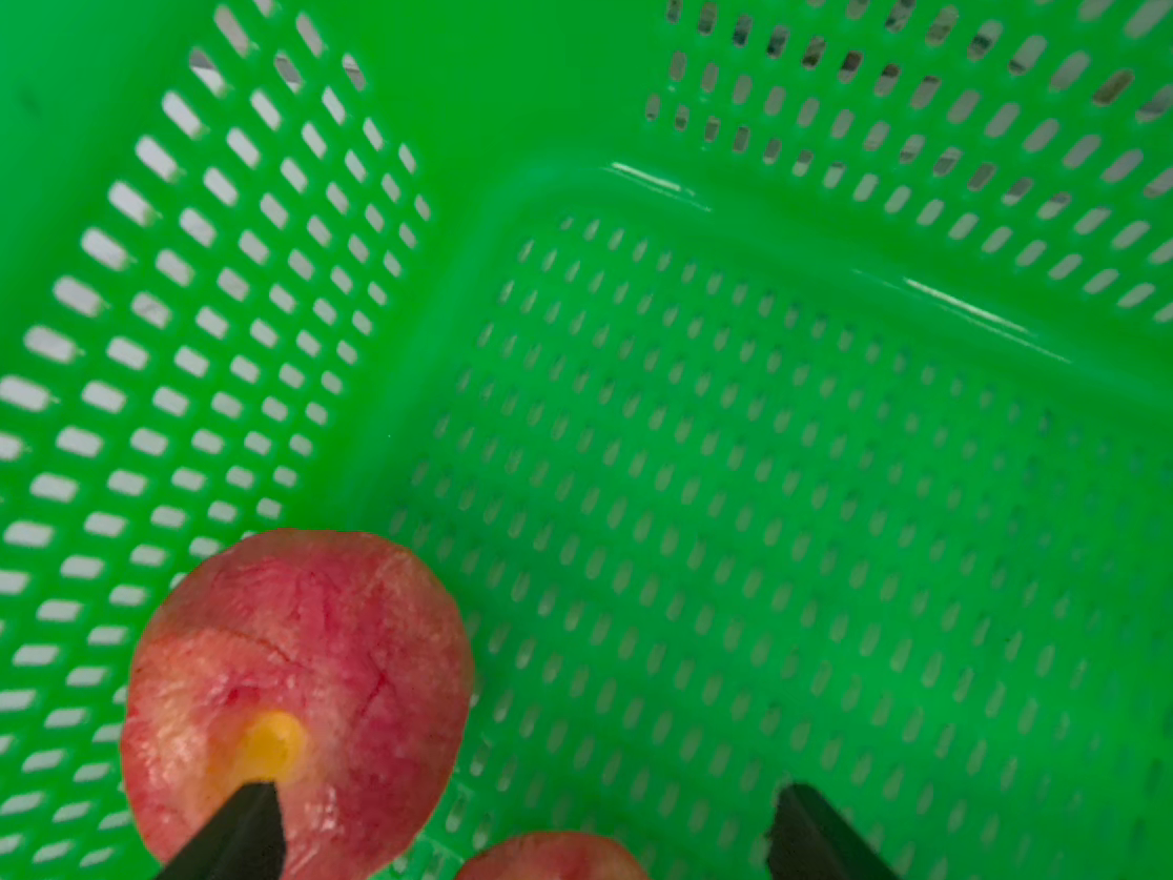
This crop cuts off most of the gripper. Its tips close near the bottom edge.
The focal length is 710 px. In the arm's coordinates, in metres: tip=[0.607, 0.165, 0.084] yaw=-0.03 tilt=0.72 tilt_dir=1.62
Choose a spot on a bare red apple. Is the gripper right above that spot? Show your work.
Bare red apple: pixel (305, 675)
Where the gripper would land: (547, 766)
Offset right in the picture ≈ -0.035 m
Offset up in the picture ≈ 0.020 m
Picture right, in the arm's axes = (cos(yaw), sin(yaw)) = (cos(-0.03), sin(-0.03)) = (1.000, -0.030)
Picture up, in the arm's axes = (-sin(yaw), cos(yaw)) = (0.030, 1.000)
Move = offset right × picture right + offset up × picture up = -0.035 × (1.000, -0.030) + 0.020 × (0.030, 1.000) = (-0.034, 0.021) m
Target = tip + move = (0.607, 0.165) + (-0.034, 0.021) = (0.573, 0.186) m
Distance to move = √((-0.034)² + 0.021²) = 0.040 m
Lined up (within 0.02 m)? 0.040 ≥ 0.02, so no
